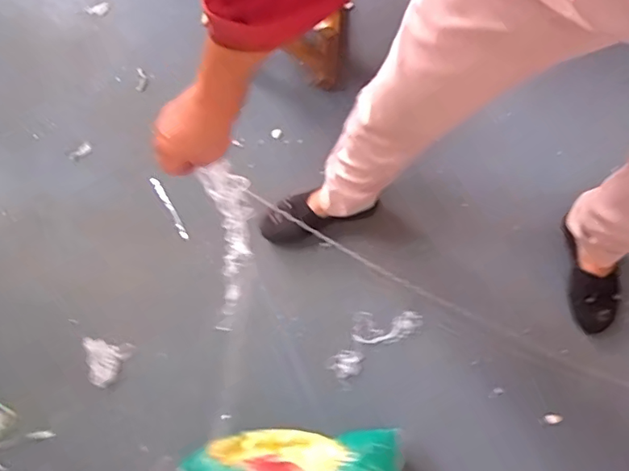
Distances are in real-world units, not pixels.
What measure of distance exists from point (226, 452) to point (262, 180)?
1.802 feet

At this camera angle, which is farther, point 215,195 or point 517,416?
point 517,416

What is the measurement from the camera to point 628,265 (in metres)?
1.005

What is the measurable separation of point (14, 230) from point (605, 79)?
121.8 centimetres

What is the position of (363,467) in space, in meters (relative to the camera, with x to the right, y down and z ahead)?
(0.069, 0.330, 0.737)

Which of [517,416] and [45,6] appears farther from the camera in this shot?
[45,6]

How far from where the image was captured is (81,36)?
3.964 ft

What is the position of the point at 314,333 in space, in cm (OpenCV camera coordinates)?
(-0.1, 18.2, 96.2)

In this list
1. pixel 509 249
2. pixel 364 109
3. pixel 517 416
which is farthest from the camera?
pixel 509 249

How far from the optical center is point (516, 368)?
3.090 feet

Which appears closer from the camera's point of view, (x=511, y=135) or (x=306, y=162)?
(x=511, y=135)

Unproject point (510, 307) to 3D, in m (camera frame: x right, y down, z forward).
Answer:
(0.369, 0.136, 0.977)

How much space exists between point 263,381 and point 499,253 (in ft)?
1.685

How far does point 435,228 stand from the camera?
3.381 ft

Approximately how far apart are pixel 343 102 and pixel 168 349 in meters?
0.634

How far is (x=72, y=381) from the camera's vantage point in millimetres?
940

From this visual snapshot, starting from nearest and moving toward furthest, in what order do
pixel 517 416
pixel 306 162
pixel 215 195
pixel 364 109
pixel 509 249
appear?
pixel 215 195, pixel 364 109, pixel 517 416, pixel 509 249, pixel 306 162

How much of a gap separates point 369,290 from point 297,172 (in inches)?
12.49

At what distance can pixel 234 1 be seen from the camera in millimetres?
346

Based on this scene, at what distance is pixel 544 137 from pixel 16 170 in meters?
1.079

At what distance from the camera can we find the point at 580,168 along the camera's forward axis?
1016mm

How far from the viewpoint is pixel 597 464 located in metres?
0.896

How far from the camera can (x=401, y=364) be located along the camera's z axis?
36.82 inches
